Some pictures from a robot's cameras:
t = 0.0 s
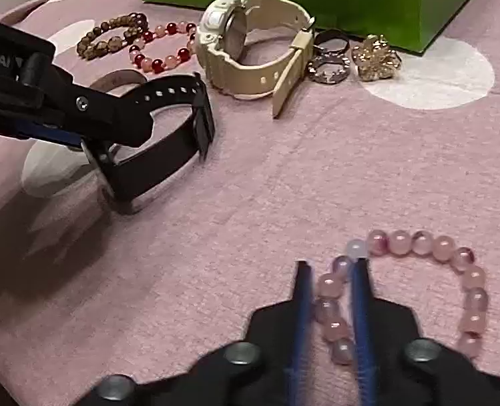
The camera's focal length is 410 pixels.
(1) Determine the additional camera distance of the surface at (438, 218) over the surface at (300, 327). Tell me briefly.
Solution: About 3.6 cm further away.
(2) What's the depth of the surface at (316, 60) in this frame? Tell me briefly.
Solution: About 20.4 cm.
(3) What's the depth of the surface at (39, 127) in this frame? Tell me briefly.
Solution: 16.8 cm.
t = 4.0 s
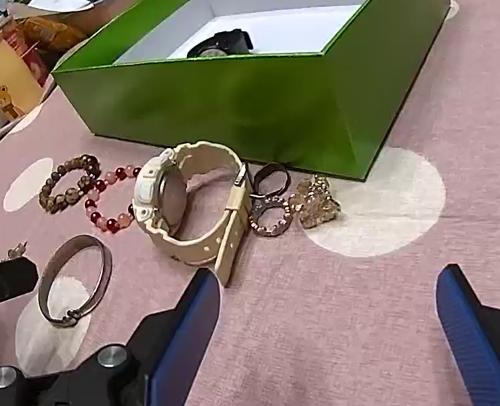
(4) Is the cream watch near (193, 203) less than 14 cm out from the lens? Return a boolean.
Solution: False
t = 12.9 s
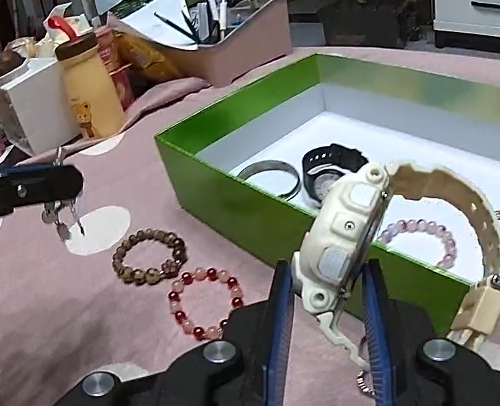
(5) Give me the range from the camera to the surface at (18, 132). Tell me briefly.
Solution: Estimated at 59.3 cm.
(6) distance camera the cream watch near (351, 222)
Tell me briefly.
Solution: Looks like 10.3 cm.
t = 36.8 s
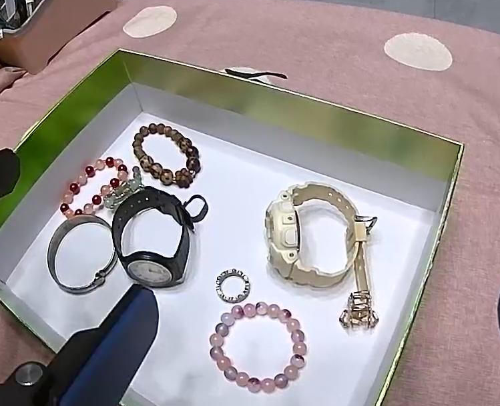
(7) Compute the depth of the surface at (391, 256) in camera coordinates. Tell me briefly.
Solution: Close to 25.7 cm.
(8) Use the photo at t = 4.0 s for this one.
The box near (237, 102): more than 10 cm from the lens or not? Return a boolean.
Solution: True
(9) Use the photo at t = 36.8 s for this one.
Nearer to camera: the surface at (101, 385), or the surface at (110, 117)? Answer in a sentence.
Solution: It's the surface at (101, 385).
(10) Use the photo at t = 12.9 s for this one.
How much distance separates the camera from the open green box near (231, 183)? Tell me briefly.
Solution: Maybe 26.1 cm.
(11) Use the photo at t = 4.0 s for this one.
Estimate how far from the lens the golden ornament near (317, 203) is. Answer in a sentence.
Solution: The golden ornament near (317, 203) sits about 18.8 cm away.
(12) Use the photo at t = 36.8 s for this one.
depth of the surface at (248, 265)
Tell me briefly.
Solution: 26.9 cm.
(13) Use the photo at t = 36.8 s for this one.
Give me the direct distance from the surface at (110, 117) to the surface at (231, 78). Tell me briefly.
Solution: About 12.8 cm, straight-line.
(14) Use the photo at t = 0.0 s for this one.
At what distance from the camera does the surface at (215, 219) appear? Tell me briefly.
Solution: Maybe 16.0 cm.
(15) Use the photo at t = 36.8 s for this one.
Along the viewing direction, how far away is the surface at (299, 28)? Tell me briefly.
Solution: 42.2 cm, roughly.
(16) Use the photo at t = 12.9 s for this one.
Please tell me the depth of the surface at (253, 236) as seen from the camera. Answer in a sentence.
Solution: The depth is 28.1 cm.
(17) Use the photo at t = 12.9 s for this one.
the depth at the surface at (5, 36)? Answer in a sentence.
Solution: It's roughly 423.0 cm from the lens.
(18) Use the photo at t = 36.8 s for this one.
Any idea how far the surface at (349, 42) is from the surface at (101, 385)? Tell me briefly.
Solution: Roughly 40.1 cm.
